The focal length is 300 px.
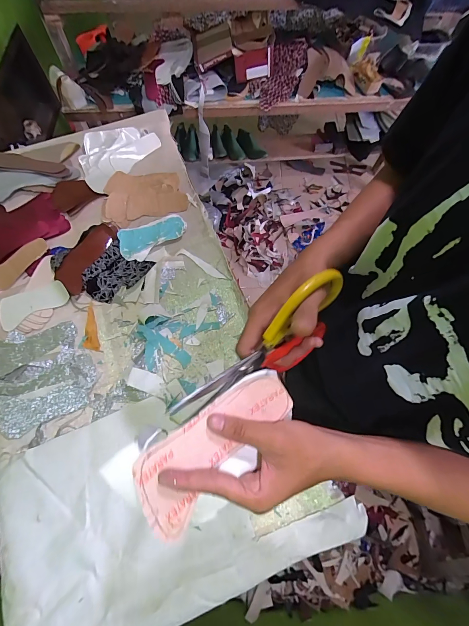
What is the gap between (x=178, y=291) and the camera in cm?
73.2

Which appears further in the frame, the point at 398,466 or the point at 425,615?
the point at 425,615

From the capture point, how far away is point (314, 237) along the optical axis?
169.2 cm

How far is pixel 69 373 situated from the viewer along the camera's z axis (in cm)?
62.5

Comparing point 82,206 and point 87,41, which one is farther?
point 87,41

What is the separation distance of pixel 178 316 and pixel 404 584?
132.5 centimetres

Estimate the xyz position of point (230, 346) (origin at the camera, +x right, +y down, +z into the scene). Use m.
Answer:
(-0.009, 0.074, 0.689)

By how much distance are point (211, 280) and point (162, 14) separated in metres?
1.048

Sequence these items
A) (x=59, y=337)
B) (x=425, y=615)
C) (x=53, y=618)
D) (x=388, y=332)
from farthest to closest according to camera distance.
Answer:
(x=425, y=615) → (x=59, y=337) → (x=53, y=618) → (x=388, y=332)

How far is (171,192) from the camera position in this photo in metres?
0.784

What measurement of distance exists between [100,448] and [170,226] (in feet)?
1.756

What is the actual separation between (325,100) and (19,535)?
1569 millimetres

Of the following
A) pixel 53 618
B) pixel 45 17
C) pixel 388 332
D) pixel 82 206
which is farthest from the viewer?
pixel 45 17

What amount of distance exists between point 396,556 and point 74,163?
174.9cm

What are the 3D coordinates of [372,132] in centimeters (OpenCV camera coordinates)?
(65.0, -85.5, 140.5)

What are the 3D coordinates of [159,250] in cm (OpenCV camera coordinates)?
(-19.6, -16.4, 76.2)

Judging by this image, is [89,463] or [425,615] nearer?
[89,463]

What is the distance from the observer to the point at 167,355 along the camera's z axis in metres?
0.672

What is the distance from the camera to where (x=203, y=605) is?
0.525 meters

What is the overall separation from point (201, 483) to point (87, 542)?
1.551 feet

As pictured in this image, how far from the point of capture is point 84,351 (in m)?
0.668

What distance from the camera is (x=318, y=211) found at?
1744 mm

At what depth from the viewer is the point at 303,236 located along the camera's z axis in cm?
167.7
